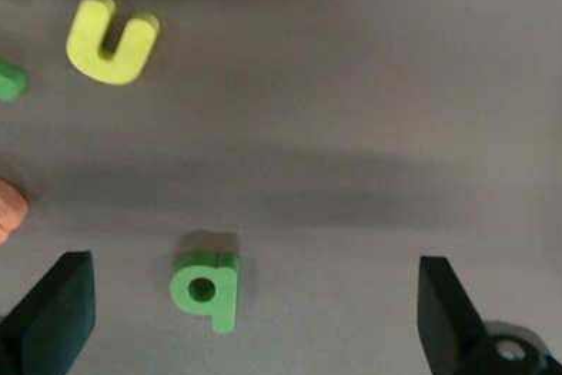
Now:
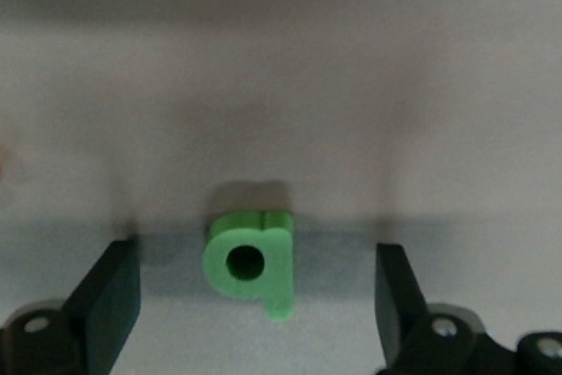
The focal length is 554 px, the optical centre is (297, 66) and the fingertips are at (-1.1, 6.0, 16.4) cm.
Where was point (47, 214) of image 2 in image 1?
[60, 243]
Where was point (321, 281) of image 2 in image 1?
[258, 306]
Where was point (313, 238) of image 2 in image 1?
[253, 275]
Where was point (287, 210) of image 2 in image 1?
[236, 254]
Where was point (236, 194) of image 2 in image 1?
[199, 239]
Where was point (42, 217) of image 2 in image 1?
[56, 245]
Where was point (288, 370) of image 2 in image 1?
[228, 369]
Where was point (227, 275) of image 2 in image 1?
[187, 298]
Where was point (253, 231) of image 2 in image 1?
[209, 268]
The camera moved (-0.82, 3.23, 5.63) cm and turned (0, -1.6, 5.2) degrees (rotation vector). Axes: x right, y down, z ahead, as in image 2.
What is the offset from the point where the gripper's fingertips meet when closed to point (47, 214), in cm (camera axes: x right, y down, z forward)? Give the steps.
Match in image 1: (60, 243)
Lens distortion: small
Corrected for the turn = (60, 243) rotated by (0, 1.6, -5.2) degrees = (95, 261)
Disparity in x = 95 − 47 = 48 px
Pixels from centre = 95 − 297 = -202 px
Depth = (focal length × move right − pixels from centre × move ahead) / disparity = (554 × (-0.82) − (-202) × 5.63) / 48 = (-454.28 − (-1137.26)) / 48 = 682.98 / 48 = 14.2 cm
Right of the camera = (x − centre x) × depth / focal length = (47 − 297) × 14.2 / 554 = -6.4 cm
Down from the camera = (y − centre y) × depth / focal length = (214 − 66) × 14.2 / 554 = 3.8 cm
From the fingertips = (right, down, depth) − fingertips = (-6.4, 3.8, 14.2) − (-1.1, 6.0, 16.4) = (-5.3, -2.2, -2.2) cm
Between the fingers? no
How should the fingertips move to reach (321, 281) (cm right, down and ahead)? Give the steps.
Match in image 1: (258, 306)
Lens distortion: small
Corrected for the turn = (258, 306) rotated by (0, 1.6, -5.2) degrees = (295, 308)
Disparity in y = 308 − 281 = 27 px
Pixels from centre = 308 − 66 = 242 px
Depth = (focal length × move down − pixels from centre × move ahead) / disparity = (554 × 3.23 − 242 × 5.63) / 27 = (1789.42 − 1362.46) / 27 = 426.96 / 27 = 15.8 cm
Right of the camera = (x − centre x) × depth / focal length = (321 − 297) × 15.8 / 554 = 0.7 cm
Down from the camera = (y − centre y) × depth / focal length = (281 − 66) × 15.8 / 554 = 6.1 cm
From the fingertips = (right, down, depth) − fingertips = (0.7, 6.1, 15.8) − (-1.1, 6.0, 16.4) = (1.8, 0.1, -0.6) cm
Between the fingers? yes
